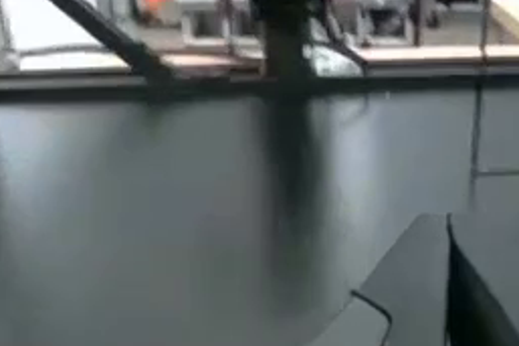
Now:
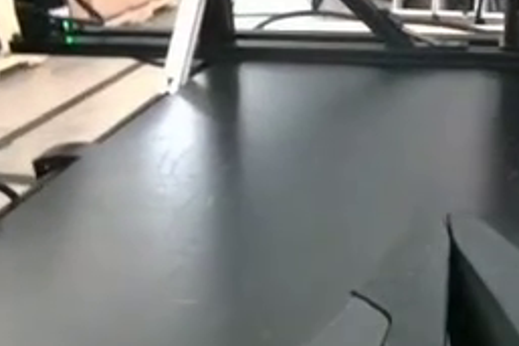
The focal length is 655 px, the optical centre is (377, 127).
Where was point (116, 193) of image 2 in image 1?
out of view
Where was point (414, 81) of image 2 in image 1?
[179, 113]
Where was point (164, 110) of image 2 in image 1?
out of view
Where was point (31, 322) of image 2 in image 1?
out of view
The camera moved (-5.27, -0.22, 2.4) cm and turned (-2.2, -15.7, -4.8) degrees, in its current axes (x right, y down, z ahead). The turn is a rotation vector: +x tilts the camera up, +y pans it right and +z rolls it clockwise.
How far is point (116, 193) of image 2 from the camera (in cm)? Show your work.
In image 1: out of view, so can't triangulate
Depth ≈ 48.8 cm
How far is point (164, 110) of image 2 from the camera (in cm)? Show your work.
In image 1: out of view, so can't triangulate
Depth ≈ 63.8 cm
